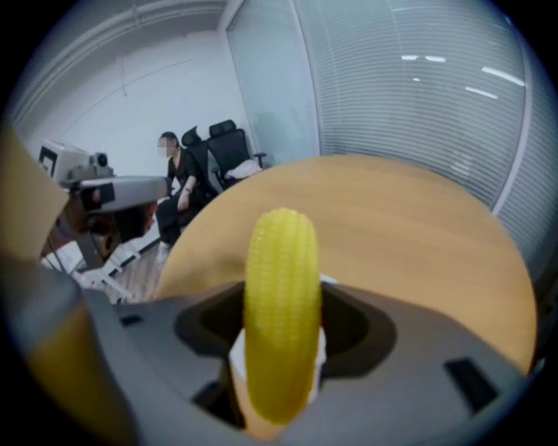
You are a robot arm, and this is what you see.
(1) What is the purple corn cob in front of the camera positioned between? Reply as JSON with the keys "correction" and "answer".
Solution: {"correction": "The corn cob is yellow, not purple.", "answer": "It is between the two jaws of the gripper."}
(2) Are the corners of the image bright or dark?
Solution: The corners are dark, as the view is rounded like that of a fisheye lens.
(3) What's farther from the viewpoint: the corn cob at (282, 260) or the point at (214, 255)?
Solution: The point at (214, 255)
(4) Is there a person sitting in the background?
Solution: Yes, a person in dark clothes is sitting on the left side of the background.
